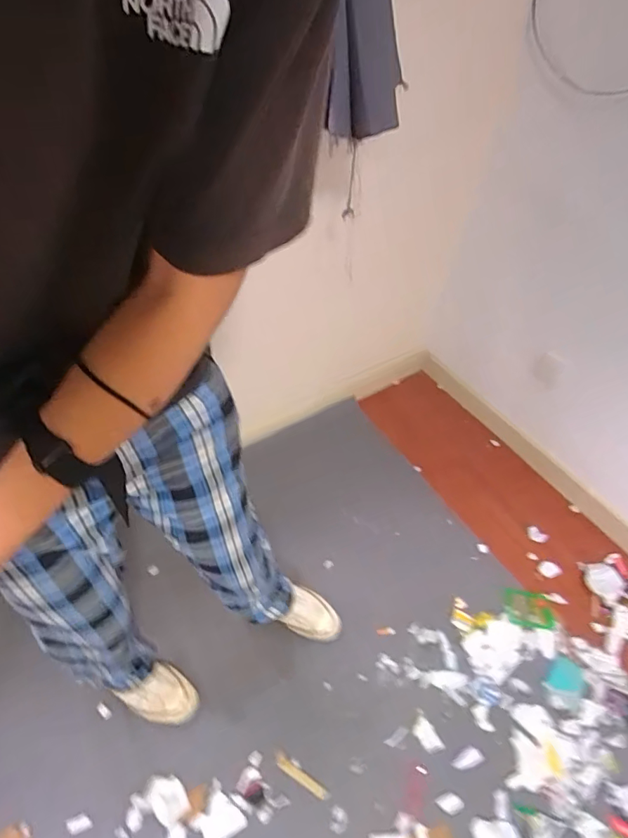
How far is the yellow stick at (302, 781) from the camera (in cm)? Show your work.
Edges: (276, 758), (328, 797)
True size ≈ 13.5 cm
Size in the image = √((328 − 276)² + (797 − 758)²) = 65 px
Focal length ≈ 470 px
Depth = focal length × true size ÷ size in the image = 470 × 13.5 ÷ 65 = 97.6 cm
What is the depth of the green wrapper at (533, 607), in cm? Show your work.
Edges: (503, 608), (556, 619)
True size ≈ 14.0 cm
Size in the image = √((556 − 503)² + (619 − 608)²) = 54 px
Depth = focal length × true size ÷ size in the image = 470 × 14.0 ÷ 54 = 121.9 cm
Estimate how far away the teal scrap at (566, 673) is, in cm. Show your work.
Edges: (545, 678), (585, 678)
True size ≈ 9.6 cm
Size in the image = 585 − 545 = 40 px
Depth = focal length × true size ÷ size in the image = 470 × 9.6 ÷ 40 = 112.8 cm
